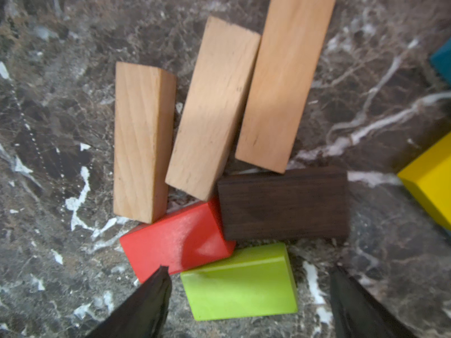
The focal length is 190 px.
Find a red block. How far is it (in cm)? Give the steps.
Position in the image: (176, 239)
Endpoints: (166, 214), (188, 269)
Size in pixels = √((188 - 166)² + (269 - 214)²) = 59 px
True size ≈ 3.1 cm
Distance from the camera = focal length × true size / size in pixels = 190 × 3.1 / 59 = 10.0 cm
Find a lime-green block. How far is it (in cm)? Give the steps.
Position in the image: (240, 284)
Endpoints: (186, 294), (293, 276)
Size in pixels = √((293 - 186)² + (294 - 276)²) = 109 px
True size ≈ 6.0 cm
Distance from the camera = focal length × true size / size in pixels = 190 × 6.0 / 109 = 10.5 cm
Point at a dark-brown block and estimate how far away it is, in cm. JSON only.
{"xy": [285, 203], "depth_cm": 8.9}
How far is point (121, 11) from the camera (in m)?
0.101
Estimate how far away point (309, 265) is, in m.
0.108
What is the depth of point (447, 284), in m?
0.097
